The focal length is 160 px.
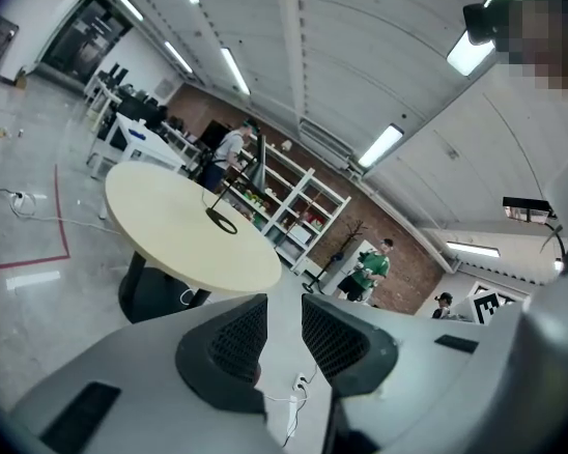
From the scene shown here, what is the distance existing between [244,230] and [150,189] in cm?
55.5

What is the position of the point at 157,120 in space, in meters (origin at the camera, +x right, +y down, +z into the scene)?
(-2.362, -1.961, 2.028)

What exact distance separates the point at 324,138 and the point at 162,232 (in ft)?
10.917

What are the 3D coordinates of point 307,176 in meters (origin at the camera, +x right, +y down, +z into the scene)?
(0.484, -1.038, 3.088)

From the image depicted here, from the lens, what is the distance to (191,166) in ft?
13.029

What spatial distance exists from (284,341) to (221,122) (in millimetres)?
5279

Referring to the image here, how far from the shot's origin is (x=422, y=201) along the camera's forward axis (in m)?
2.497

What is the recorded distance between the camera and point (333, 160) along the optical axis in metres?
3.337

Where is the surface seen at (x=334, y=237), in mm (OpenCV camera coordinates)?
(1236, 273, 3724)

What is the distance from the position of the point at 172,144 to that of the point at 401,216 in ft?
22.084

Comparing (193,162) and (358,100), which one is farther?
(193,162)

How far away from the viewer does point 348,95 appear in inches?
67.34

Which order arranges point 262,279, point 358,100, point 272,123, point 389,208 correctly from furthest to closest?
point 272,123 → point 389,208 → point 358,100 → point 262,279

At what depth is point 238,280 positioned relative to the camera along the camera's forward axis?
47.4 cm

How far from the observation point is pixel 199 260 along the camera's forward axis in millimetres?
416

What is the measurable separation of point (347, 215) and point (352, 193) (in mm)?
555

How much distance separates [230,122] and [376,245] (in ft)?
17.210

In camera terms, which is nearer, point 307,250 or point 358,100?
point 358,100

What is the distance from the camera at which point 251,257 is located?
27.10 inches

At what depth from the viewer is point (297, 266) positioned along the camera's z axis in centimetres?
322.3

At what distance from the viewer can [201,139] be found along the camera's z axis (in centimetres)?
355.9

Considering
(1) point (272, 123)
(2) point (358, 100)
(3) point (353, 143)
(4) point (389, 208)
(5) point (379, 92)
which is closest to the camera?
(5) point (379, 92)

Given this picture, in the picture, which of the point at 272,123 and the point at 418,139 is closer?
the point at 418,139
